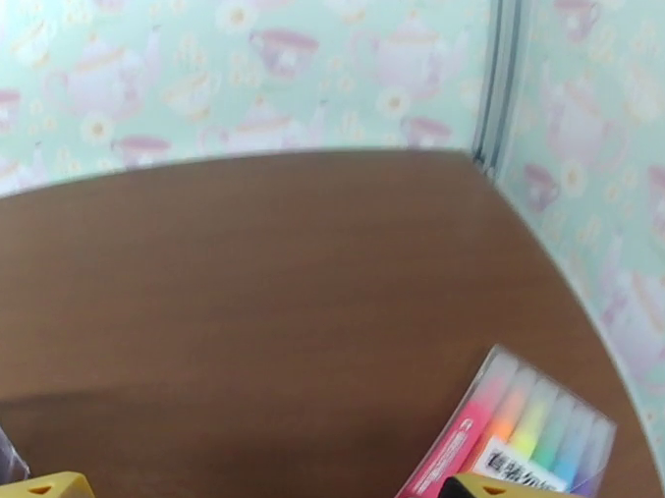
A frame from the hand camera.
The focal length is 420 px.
How far does the camera sit from the marker pack located at (509, 446)?
A) 1.4 inches
B) 3.0 inches
C) 6.2 inches
D) 12.9 inches
C
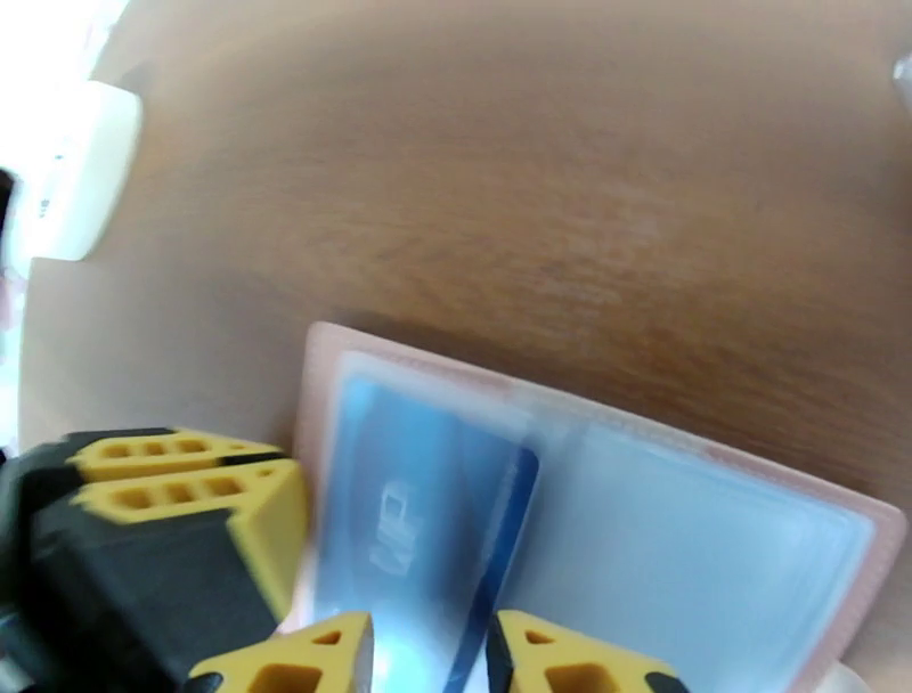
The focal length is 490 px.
How far does the camera sit from the blue credit card located at (422, 524)?
A) 7.8 inches
B) 4.6 inches
C) 2.8 inches
B
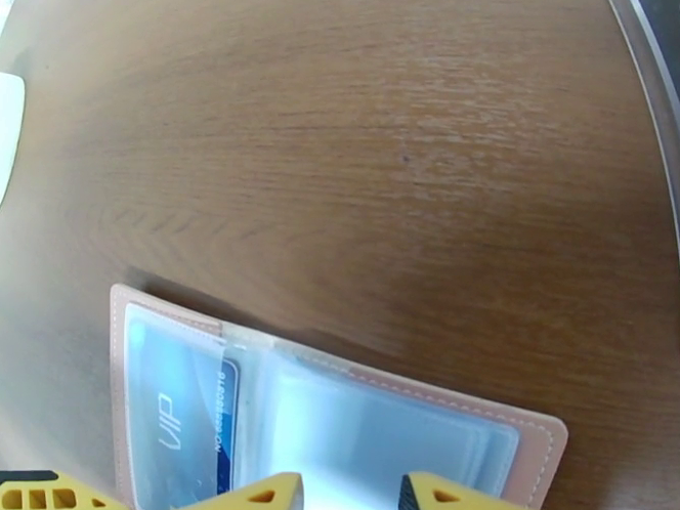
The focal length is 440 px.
How far does the camera sit from the holder located at (396, 425)?
A) 4.2 inches
B) 2.8 inches
A
